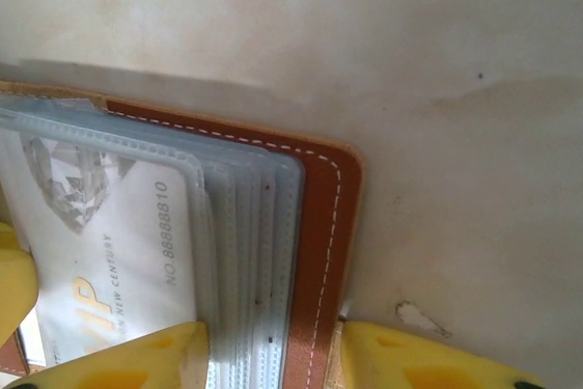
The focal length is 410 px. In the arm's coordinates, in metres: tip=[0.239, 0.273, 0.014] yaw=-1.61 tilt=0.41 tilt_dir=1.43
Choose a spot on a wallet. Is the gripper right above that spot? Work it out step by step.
Wallet: pixel (332, 165)
Spot straight below the gripper: (276, 340)
Gap right in the image ≈ 0.010 m
Gap up in the image ≈ 0.043 m
Image right, in the arm's axes = (cos(yaw), sin(yaw)) = (cos(-1.61), sin(-1.61)) = (-0.039, -0.999)
Image up, in the arm's axes = (-sin(yaw), cos(yaw)) = (0.999, -0.039)
Move = gap right × image right + gap up × image up = 0.010 × (-0.039, -0.999) + 0.043 × (0.999, -0.039) = (0.043, -0.012) m
Target = tip + move = (0.239, 0.273) + (0.043, -0.012) = (0.282, 0.261) m
Distance to move = √(0.043² + (-0.012)²) = 0.045 m
Lined up (within 0.02 m)? 0.045 ≥ 0.02, so no
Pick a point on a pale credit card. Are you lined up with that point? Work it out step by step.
Pale credit card: pixel (102, 218)
Spot straight below the gripper: (276, 340)
Gap right in the image ≈ -0.037 m
Gap up in the image ≈ 0.029 m
Image right, in the arm's axes = (cos(yaw), sin(yaw)) = (cos(-1.61), sin(-1.61)) = (-0.039, -0.999)
Image up, in the arm's axes = (-sin(yaw), cos(yaw)) = (0.999, -0.039)
Move = gap right × image right + gap up × image up = -0.037 × (-0.039, -0.999) + 0.029 × (0.999, -0.039) = (0.030, 0.036) m
Target = tip + move = (0.239, 0.273) + (0.030, 0.036) = (0.269, 0.309) m
Distance to move = √(0.030² + 0.036²) = 0.047 m
Lined up (within 0.02 m)? 0.047 ≥ 0.02, so no
